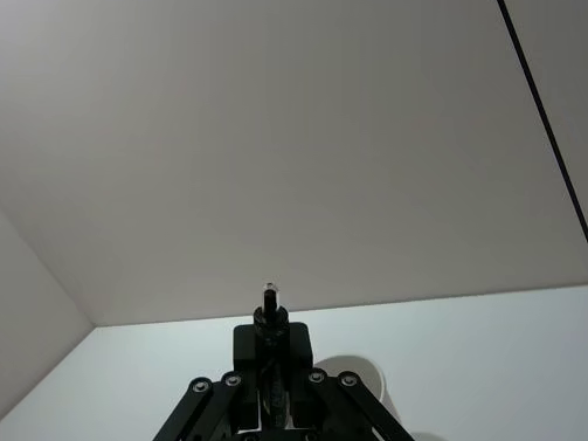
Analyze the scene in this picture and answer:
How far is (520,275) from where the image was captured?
0.498m

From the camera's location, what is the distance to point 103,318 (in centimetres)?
96.7

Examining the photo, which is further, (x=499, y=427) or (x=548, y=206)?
(x=548, y=206)

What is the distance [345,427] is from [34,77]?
676mm

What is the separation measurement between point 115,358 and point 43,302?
0.217 meters

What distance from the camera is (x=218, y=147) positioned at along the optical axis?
0.565 metres

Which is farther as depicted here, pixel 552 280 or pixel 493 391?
pixel 552 280

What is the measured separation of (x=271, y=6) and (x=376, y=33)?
10.6 centimetres

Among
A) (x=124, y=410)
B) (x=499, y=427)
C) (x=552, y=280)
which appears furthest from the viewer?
(x=124, y=410)

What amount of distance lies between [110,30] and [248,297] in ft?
1.373

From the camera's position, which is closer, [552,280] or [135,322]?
[552,280]

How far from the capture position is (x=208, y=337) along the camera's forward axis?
72.7cm

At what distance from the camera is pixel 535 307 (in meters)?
0.482

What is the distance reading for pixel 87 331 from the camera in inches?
37.68

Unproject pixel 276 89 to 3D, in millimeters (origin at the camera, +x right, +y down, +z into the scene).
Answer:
(-19, -140, 487)

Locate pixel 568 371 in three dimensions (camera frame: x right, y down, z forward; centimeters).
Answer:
(23.0, 12.7, 41.0)

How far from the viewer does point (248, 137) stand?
0.538 meters

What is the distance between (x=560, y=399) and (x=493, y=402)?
5.1cm

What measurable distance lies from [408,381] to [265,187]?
26.9 cm

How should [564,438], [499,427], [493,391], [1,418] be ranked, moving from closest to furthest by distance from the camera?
[564,438] < [499,427] < [493,391] < [1,418]

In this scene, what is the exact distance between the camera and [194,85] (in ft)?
1.723

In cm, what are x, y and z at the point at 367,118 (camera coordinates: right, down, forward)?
(7.3, -10.3, 46.5)

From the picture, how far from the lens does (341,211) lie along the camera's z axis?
0.545 meters
